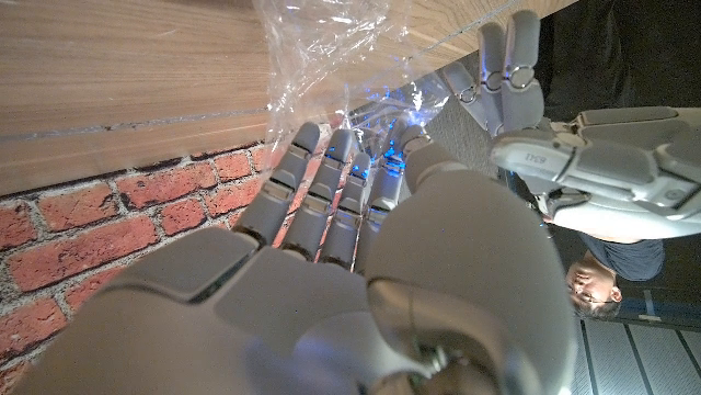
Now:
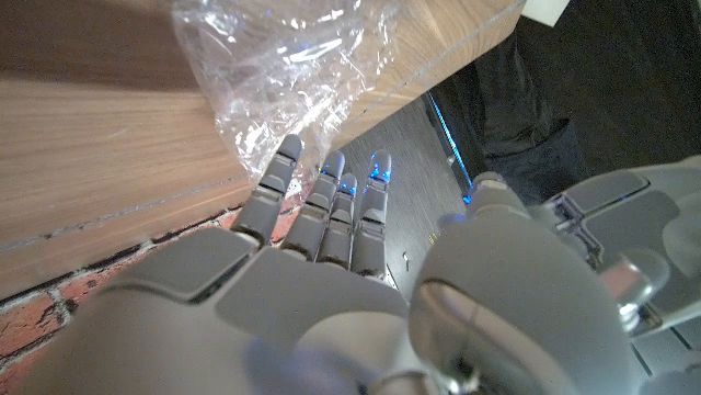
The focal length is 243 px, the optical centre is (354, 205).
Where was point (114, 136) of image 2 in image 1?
[164, 35]
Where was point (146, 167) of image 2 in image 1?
[190, 76]
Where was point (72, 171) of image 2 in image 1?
[128, 66]
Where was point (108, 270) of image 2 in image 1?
[154, 175]
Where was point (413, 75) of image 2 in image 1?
[472, 22]
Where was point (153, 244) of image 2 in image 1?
[192, 161]
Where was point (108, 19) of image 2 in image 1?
out of view
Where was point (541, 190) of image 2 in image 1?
hidden
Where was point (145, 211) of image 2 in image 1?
[187, 124]
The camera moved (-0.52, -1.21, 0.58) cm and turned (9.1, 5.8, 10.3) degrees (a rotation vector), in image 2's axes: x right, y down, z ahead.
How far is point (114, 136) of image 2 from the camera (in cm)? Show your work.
Same point in image 1: (164, 35)
Lens distortion: small, but non-square pixels can throw off triangulation
Depth by eye ≈ 14.9 cm
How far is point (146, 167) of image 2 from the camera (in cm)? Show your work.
Same point in image 1: (190, 76)
Lens distortion: small, but non-square pixels can throw off triangulation
Depth by eye ≈ 20.6 cm
